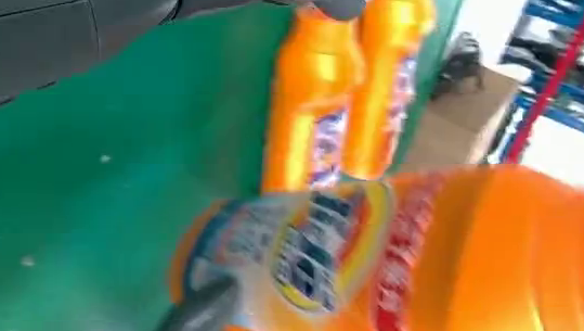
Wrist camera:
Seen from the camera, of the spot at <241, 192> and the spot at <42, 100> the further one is the spot at <241, 192>.
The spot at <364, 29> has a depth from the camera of 505 mm.
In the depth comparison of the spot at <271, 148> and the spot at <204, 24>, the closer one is the spot at <204, 24>.
